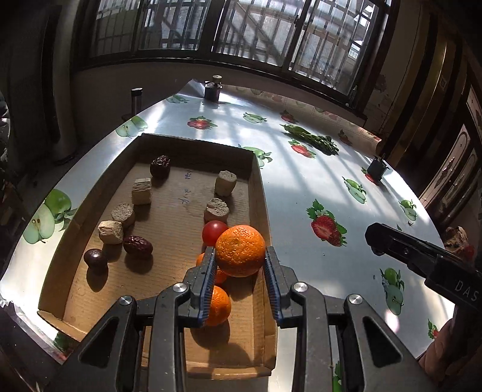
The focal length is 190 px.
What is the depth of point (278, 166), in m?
0.353
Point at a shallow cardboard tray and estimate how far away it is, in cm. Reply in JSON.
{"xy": [238, 349], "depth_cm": 12.7}
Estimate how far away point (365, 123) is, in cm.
118.6
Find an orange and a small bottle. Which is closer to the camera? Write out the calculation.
Orange: at (240, 247), depth ≈ 11.1 cm
Small bottle: at (213, 87), depth ≈ 55.0 cm
Depths: 11.1 < 55.0
Closer: orange
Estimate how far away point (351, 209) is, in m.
0.317
